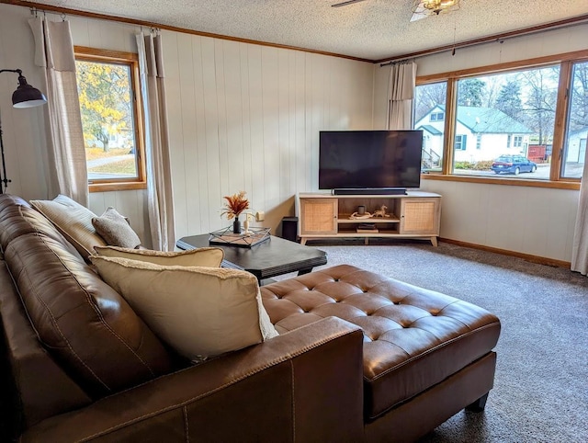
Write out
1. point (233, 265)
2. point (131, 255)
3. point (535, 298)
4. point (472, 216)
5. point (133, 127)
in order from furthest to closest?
1. point (472, 216)
2. point (133, 127)
3. point (535, 298)
4. point (233, 265)
5. point (131, 255)

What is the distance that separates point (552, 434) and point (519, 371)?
499 millimetres

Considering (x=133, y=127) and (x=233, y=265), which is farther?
(x=133, y=127)

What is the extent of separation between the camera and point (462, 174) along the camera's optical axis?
498 centimetres

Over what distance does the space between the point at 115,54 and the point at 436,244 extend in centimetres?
407

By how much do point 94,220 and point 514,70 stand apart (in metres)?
4.37

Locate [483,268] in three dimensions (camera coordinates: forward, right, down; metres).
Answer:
(3.98, 1.88, 0.47)

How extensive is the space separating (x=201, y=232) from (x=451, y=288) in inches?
104

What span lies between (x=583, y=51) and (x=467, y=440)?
3801 millimetres

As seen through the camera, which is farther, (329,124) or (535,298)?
(329,124)

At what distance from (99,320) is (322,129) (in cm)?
477

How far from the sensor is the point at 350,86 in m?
5.50

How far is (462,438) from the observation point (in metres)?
1.70

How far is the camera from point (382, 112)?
567cm

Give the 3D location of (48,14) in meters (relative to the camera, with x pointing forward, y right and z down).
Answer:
(3.34, -2.04, -1.72)

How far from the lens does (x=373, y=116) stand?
5801 millimetres

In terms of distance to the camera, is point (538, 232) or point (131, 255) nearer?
point (131, 255)

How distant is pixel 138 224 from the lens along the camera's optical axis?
4004 millimetres

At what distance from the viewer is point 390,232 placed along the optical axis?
507cm

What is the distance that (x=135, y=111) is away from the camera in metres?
3.95

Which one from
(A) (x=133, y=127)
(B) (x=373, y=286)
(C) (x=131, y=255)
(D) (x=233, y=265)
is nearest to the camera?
(C) (x=131, y=255)

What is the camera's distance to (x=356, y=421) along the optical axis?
1.27 metres

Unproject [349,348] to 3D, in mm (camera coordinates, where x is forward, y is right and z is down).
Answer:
(1188, 165, 377)
